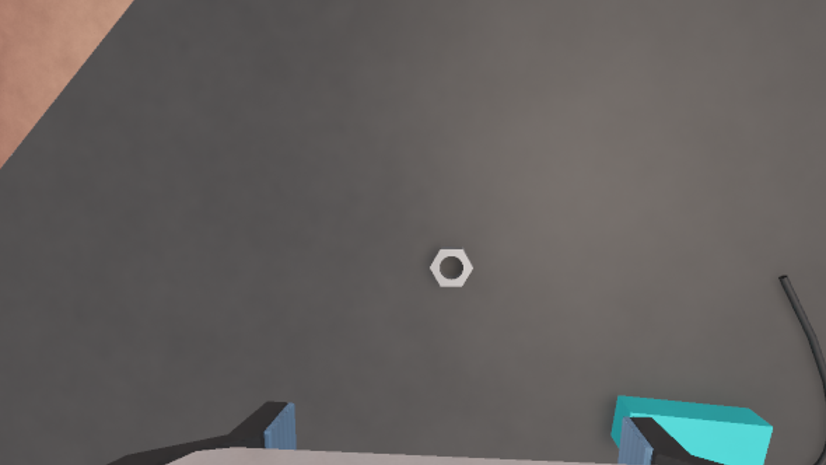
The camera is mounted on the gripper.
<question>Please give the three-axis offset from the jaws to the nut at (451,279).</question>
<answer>left: 8 mm, up: 3 mm, forward: 250 mm</answer>
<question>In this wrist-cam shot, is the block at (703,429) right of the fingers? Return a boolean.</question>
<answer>true</answer>
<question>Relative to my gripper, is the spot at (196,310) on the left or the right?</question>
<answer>left</answer>
